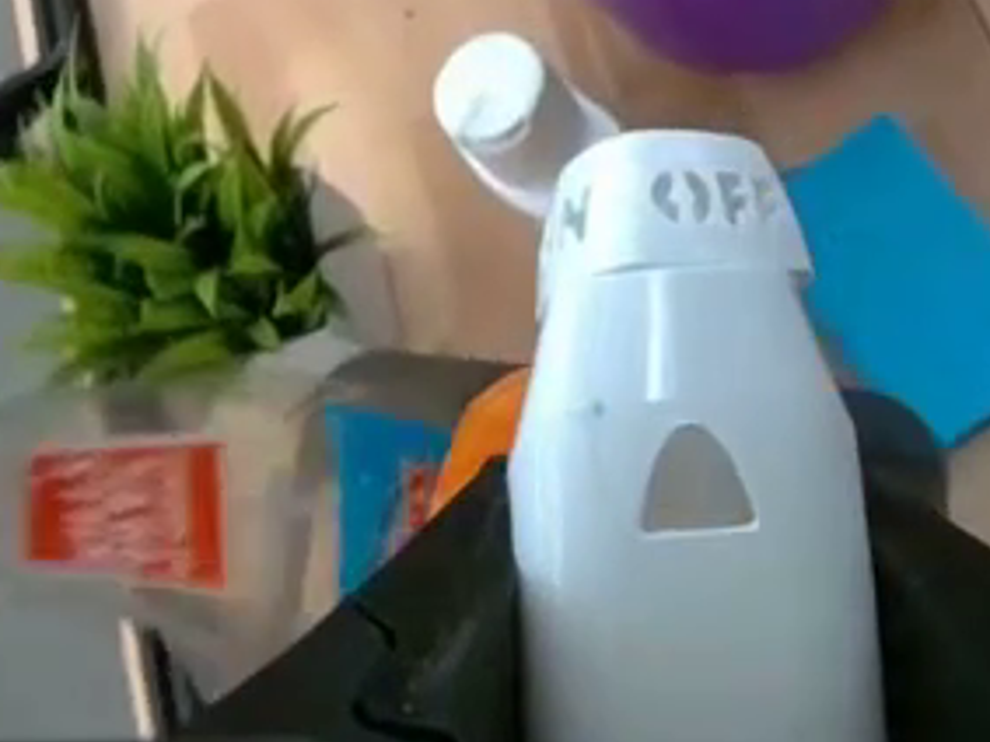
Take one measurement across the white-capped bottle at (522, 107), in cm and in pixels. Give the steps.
True size ≈ 2.9 cm
Endpoints: (469, 166), (556, 70)
Size in pixels = √((556 - 469)² + (166 - 70)²) = 130 px
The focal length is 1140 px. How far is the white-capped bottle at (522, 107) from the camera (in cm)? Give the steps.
Distance from the camera = focal length · true size / size in pixels = 1140 · 2.9 / 130 = 25.4 cm
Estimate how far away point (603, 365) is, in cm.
7.9
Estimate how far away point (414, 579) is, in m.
0.078
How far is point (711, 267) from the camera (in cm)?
8.4
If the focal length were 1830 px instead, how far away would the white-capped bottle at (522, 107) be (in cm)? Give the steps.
Distance from the camera = focal length · true size / size in pixels = 1830 · 2.9 / 130 = 40.8 cm
